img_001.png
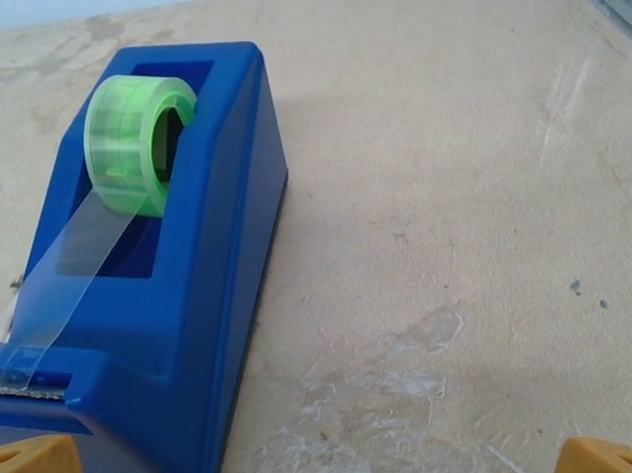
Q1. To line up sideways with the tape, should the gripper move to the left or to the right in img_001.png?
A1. left

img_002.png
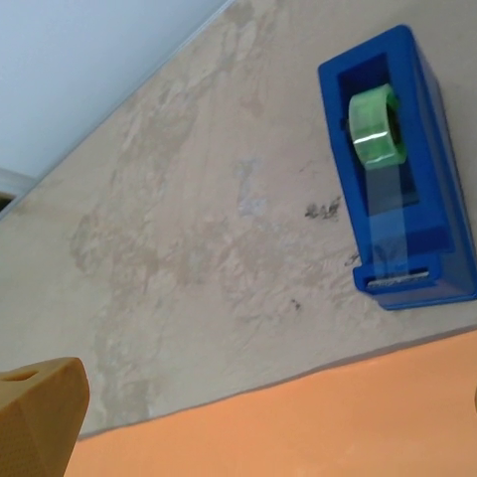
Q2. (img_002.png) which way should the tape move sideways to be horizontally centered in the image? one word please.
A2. left

